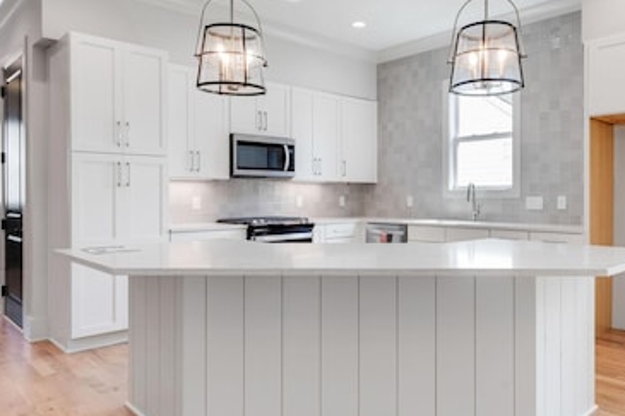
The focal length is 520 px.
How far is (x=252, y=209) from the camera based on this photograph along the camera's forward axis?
5.53 m

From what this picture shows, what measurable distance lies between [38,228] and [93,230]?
0.55 m

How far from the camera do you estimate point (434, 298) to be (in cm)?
223

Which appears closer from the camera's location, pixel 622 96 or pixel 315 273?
pixel 315 273

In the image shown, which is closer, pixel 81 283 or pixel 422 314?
pixel 422 314

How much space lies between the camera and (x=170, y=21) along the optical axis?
458 cm

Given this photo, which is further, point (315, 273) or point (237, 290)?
point (237, 290)

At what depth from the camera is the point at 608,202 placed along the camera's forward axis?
4.09m

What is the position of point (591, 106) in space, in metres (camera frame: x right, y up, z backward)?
(2.11, 0.76, -3.80)

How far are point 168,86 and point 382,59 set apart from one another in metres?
2.77

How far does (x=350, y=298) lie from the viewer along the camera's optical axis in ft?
7.48

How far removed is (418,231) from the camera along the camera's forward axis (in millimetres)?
5172

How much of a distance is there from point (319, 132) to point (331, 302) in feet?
12.0

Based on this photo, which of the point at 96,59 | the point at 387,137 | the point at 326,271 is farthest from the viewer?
the point at 387,137

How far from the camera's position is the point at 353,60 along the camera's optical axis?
20.0ft

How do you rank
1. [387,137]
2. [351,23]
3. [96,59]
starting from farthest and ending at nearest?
[387,137]
[351,23]
[96,59]

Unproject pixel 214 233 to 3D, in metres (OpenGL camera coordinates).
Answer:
(-0.83, -0.22, -4.63)

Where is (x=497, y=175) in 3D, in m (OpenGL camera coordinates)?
(1.85, 0.33, -5.09)

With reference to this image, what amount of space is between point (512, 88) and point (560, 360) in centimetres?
128

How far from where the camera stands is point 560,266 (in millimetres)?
1907

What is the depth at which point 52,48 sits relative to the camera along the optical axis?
4183 millimetres

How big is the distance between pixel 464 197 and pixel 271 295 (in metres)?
3.54

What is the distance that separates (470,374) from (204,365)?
3.78 feet
